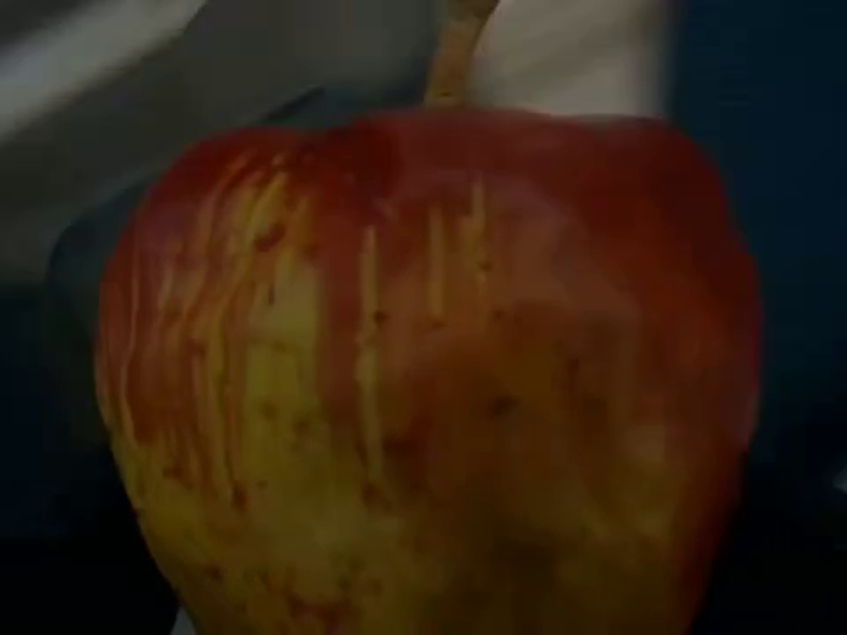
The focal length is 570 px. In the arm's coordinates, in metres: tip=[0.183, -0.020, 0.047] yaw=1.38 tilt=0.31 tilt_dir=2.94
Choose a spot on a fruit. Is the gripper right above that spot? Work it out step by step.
Fruit: pixel (426, 351)
Where the gripper would land: (409, 421)
Offset right in the image ≈ -0.003 m
Offset up in the image ≈ 0.018 m
Image right, in the arm's axes = (cos(yaw), sin(yaw)) = (cos(1.38), sin(1.38)) = (0.190, 0.982)
Image up, in the arm's axes = (-sin(yaw), cos(yaw)) = (-0.982, 0.190)
Move = offset right × image right + offset up × image up = -0.003 × (0.190, 0.982) + 0.018 × (-0.982, 0.190) = (-0.018, 0.000) m
New position = tip + move = (0.183, -0.020) + (-0.018, 0.000) = (0.165, -0.020) m
Length of the move = √((-0.018)² + 0.000²) = 0.018 m
Lined up (within 0.02 m)? 0.018 < 0.02, so yes
